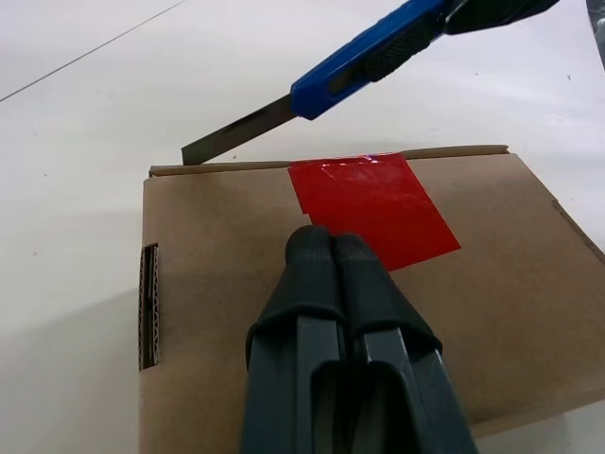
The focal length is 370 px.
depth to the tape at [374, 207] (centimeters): 12.8
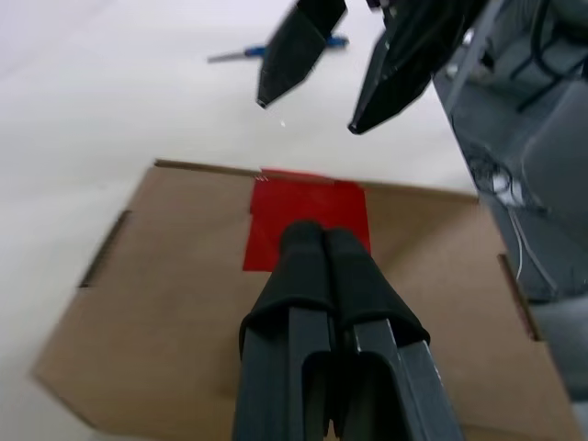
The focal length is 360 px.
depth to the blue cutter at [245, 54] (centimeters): 36.3
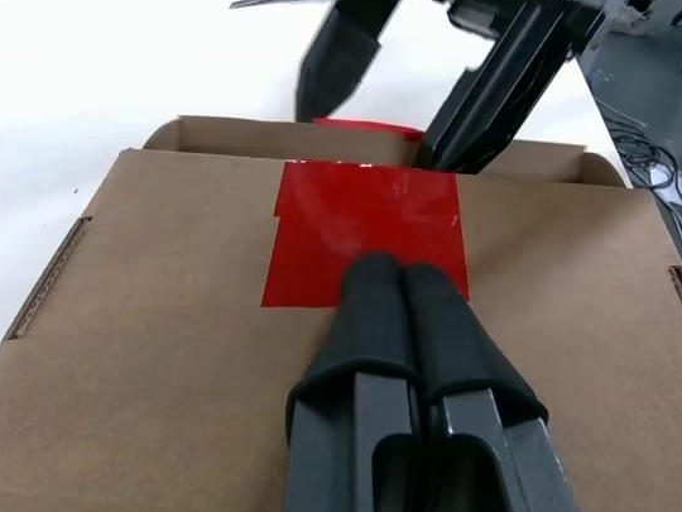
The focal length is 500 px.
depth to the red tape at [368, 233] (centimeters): 12.4
